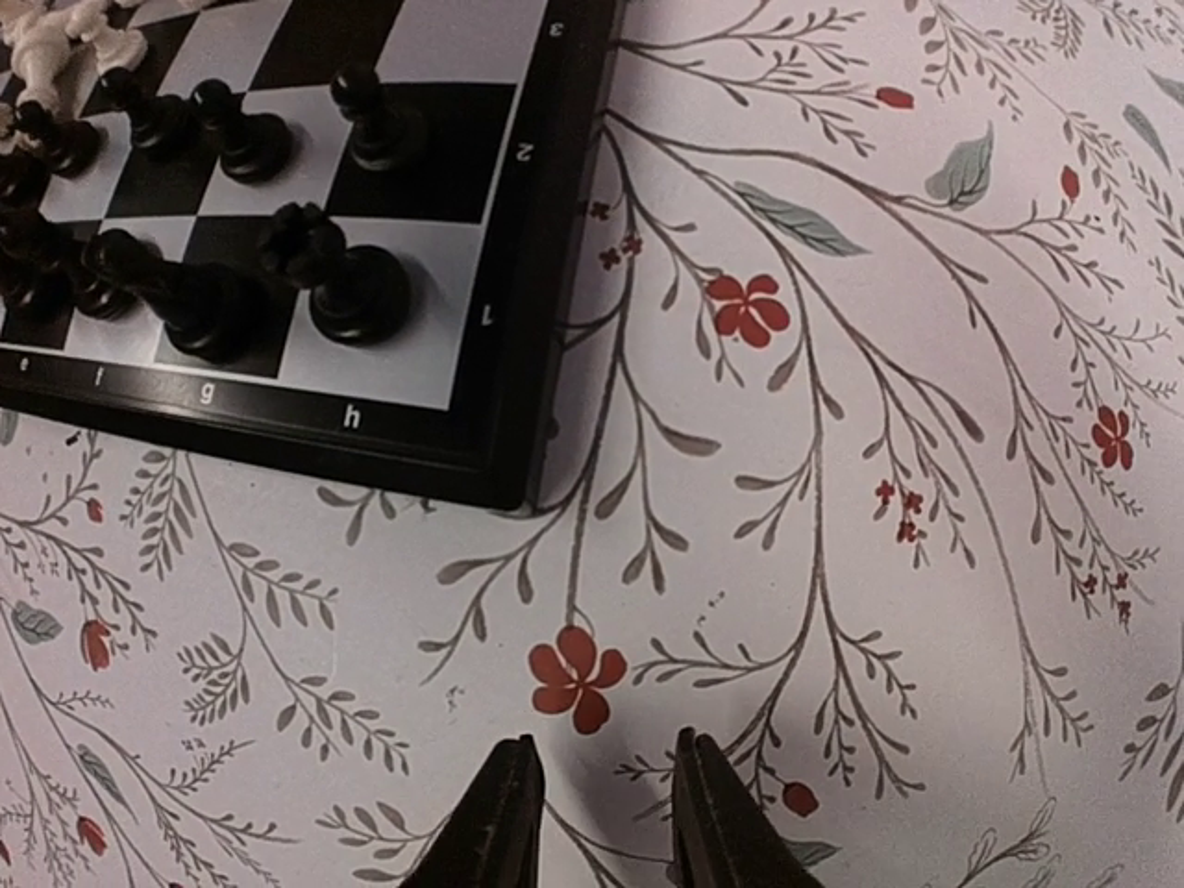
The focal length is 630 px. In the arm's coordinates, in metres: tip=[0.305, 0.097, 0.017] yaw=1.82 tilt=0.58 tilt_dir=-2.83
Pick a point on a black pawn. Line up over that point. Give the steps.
Black pawn: at (252, 143)
Where the gripper would land: (606, 738)
Error right in the image ~ -0.065 m
Error up in the image ~ 0.112 m
Image right, in the arm's axes = (cos(yaw), sin(yaw)) = (cos(1.82), sin(1.82)) = (-0.247, 0.969)
Image up, in the arm's axes = (-sin(yaw), cos(yaw)) = (-0.969, -0.247)
Move = error right * image right + error up * image up = -0.065 * (-0.247, 0.969) + 0.112 * (-0.969, -0.247) = (-0.092, -0.091) m
Target = tip + move = (0.305, 0.097) + (-0.092, -0.091) = (0.213, 0.006) m
Length of the move = sqrt((-0.092)**2 + (-0.091)**2) = 0.129 m
Lined up to begin with (within 0.02 m)? 0.129 >= 0.02, so no
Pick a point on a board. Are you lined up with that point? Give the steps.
Board: at (437, 411)
Where the gripper would land: (606, 738)
Error right in the image ~ -0.026 m
Error up in the image ~ 0.057 m
Image right, in the arm's axes = (cos(yaw), sin(yaw)) = (cos(1.82), sin(1.82)) = (-0.247, 0.969)
Image up, in the arm's axes = (-sin(yaw), cos(yaw)) = (-0.969, -0.247)
Move = error right * image right + error up * image up = -0.026 * (-0.247, 0.969) + 0.057 * (-0.969, -0.247) = (-0.049, -0.039) m
Target = tip + move = (0.305, 0.097) + (-0.049, -0.039) = (0.256, 0.058) m
Length of the move = sqrt((-0.049)**2 + (-0.039)**2) = 0.063 m
Lined up (within 0.02 m)? 0.063 >= 0.02, so no
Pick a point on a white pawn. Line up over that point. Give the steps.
White pawn: at (117, 47)
Where the gripper would land: (606, 738)
Error right in the image ~ -0.124 m
Error up in the image ~ 0.161 m
Image right, in the arm's axes = (cos(yaw), sin(yaw)) = (cos(1.82), sin(1.82)) = (-0.247, 0.969)
Image up, in the arm's axes = (-sin(yaw), cos(yaw)) = (-0.969, -0.247)
Move = error right * image right + error up * image up = -0.124 * (-0.247, 0.969) + 0.161 * (-0.969, -0.247) = (-0.125, -0.160) m
Target = tip + move = (0.305, 0.097) + (-0.125, -0.160) = (0.180, -0.063) m
Length of the move = sqrt((-0.125)**2 + (-0.160)**2) = 0.203 m
Lined up to begin with (within 0.02 m)? 0.203 >= 0.02, so no
